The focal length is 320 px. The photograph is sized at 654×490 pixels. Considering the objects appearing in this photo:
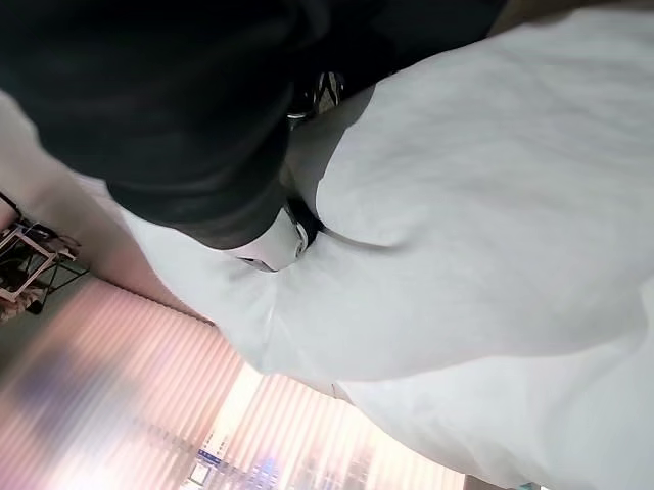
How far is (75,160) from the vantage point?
0.349 ft

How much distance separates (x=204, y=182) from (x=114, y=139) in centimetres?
2.9

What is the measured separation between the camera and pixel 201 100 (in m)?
0.098

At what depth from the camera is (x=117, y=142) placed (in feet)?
0.326

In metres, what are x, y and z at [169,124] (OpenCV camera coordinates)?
(-0.042, -0.040, 0.095)

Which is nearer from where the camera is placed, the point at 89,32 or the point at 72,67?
the point at 89,32

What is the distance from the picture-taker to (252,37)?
0.334 ft

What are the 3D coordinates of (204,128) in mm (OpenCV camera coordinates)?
(-33, -40, 98)

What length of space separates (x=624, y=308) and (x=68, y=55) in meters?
0.218

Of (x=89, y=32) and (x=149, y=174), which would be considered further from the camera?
(x=149, y=174)

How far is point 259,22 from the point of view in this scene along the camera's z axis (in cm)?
10.1

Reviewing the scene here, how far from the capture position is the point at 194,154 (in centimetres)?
10.0

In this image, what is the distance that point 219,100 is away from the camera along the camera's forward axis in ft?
0.326

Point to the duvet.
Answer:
(491, 226)

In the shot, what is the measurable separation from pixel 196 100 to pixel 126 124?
2.2 cm

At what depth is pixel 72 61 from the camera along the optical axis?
10.1cm
